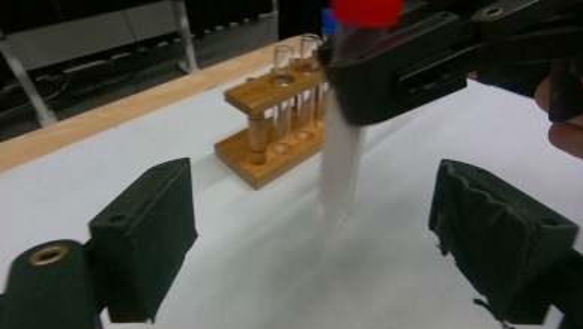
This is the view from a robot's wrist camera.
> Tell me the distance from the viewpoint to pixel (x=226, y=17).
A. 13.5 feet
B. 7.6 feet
B. 7.6 feet
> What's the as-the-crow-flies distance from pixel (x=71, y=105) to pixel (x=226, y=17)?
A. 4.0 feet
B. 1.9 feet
A. 4.0 feet
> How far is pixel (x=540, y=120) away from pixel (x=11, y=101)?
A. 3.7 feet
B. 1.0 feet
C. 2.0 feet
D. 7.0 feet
D. 7.0 feet
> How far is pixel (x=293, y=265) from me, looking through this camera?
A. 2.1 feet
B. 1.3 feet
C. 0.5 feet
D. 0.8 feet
D. 0.8 feet
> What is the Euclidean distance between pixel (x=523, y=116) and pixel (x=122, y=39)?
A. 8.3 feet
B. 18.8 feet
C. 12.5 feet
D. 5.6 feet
D. 5.6 feet
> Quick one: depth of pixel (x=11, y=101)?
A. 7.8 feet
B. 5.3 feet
B. 5.3 feet
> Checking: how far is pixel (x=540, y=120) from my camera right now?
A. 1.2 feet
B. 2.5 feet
A. 1.2 feet
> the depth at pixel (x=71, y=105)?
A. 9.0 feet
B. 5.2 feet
B. 5.2 feet
